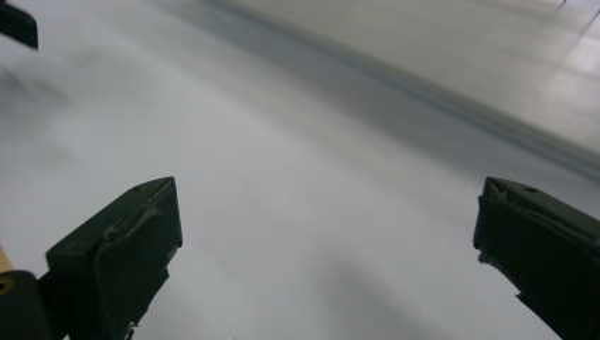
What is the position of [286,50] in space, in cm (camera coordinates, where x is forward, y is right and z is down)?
(26.8, -1.1, -10.4)

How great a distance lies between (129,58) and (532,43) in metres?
0.33

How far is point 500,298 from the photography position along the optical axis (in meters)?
0.14

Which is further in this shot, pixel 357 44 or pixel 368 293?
pixel 357 44

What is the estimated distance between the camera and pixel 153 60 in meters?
0.28

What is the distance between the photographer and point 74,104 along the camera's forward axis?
246 mm

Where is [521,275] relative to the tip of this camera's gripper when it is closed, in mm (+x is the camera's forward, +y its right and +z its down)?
(-38, 45, 19)

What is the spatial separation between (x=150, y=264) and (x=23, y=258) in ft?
0.51

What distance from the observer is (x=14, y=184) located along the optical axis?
0.662 ft

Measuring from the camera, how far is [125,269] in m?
0.07

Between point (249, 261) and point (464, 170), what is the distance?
136 millimetres

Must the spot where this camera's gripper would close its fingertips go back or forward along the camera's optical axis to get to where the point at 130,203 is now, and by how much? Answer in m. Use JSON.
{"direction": "back", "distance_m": 0.039}

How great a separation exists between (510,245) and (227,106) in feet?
0.66

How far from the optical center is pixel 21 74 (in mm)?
274

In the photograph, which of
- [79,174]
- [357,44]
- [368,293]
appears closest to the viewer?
[368,293]

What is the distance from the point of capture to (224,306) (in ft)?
0.49

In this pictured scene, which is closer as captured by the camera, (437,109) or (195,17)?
(437,109)

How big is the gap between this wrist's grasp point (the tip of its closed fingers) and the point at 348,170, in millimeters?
81

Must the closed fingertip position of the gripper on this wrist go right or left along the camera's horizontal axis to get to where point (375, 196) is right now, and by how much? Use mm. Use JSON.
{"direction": "right", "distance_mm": 35}

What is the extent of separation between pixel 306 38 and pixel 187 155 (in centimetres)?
14.0

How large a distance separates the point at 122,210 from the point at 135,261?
0.01m

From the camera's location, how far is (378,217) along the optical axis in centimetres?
17.0

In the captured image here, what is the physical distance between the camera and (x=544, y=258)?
0.07m

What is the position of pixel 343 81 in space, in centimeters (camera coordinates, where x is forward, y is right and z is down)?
(23.9, 3.4, -6.8)

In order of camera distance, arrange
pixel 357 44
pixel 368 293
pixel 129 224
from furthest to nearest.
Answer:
pixel 357 44 → pixel 368 293 → pixel 129 224

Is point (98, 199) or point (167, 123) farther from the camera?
point (167, 123)

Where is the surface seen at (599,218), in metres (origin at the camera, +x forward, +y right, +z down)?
(0.160, 0.157, 0.026)
